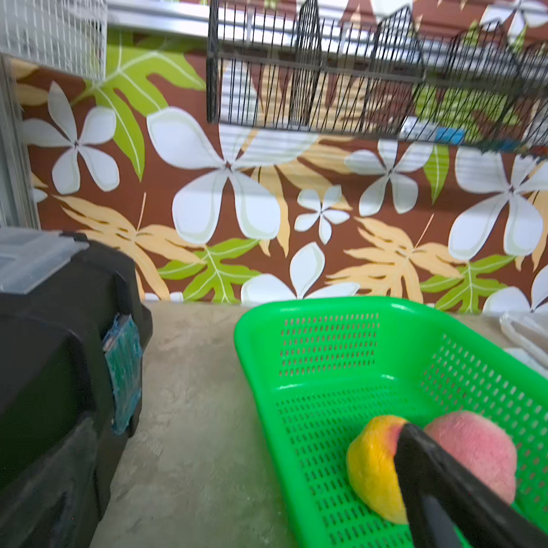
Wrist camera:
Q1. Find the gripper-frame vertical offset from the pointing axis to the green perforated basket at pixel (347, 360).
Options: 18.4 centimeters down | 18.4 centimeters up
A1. 18.4 centimeters down

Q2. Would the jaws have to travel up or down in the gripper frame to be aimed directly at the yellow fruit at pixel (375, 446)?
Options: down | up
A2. down

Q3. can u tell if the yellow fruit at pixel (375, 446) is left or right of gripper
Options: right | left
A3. right

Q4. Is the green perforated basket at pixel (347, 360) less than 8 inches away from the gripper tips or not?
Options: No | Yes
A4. No

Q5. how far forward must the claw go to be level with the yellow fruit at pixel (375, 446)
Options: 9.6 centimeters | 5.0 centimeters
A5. 9.6 centimeters

